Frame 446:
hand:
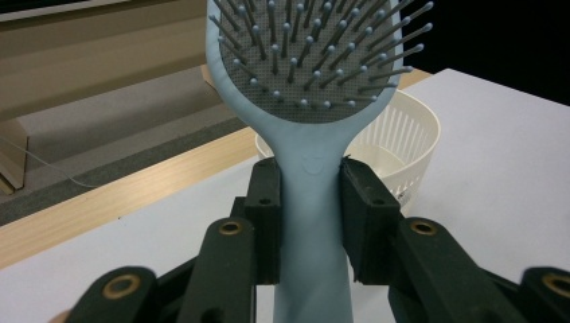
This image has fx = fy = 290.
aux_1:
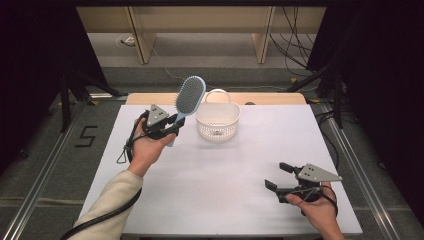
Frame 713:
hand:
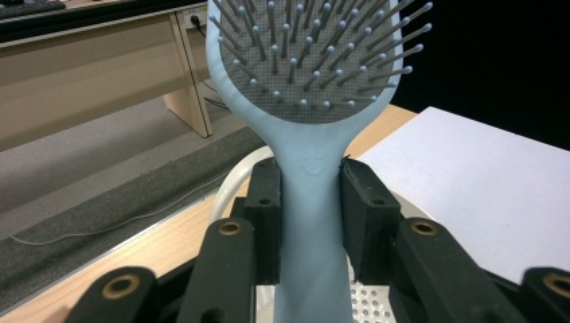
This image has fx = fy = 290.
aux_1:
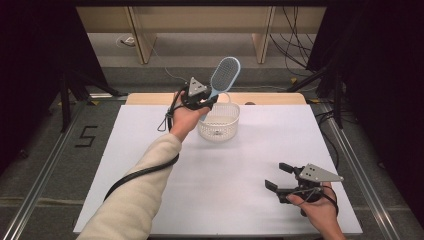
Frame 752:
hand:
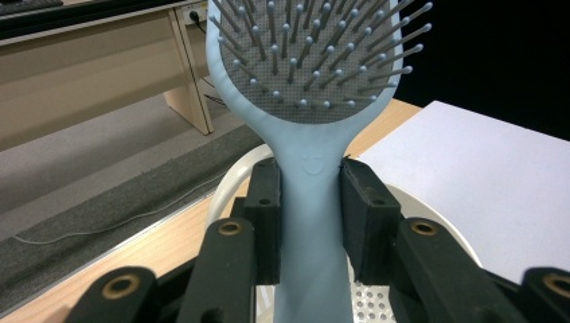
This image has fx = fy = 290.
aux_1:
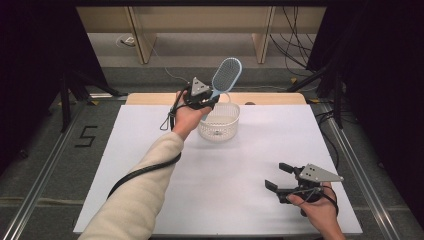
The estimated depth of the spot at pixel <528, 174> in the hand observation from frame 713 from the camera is 1.1ft.
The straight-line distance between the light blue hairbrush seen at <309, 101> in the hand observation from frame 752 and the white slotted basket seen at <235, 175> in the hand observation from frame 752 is 0.2ft.
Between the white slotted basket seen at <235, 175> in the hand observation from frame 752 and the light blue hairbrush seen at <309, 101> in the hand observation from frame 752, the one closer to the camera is the light blue hairbrush.
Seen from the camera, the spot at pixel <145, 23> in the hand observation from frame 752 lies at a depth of 4.1ft.
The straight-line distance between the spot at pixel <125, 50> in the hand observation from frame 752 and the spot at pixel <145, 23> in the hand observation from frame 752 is 0.5ft.
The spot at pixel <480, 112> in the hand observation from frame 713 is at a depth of 2.8ft.
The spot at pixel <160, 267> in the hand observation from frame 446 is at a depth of 0.9ft.
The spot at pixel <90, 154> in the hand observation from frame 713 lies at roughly 5.5ft from the camera.
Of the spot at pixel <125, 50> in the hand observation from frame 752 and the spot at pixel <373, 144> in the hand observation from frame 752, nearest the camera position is the spot at pixel <373, 144> in the hand observation from frame 752.
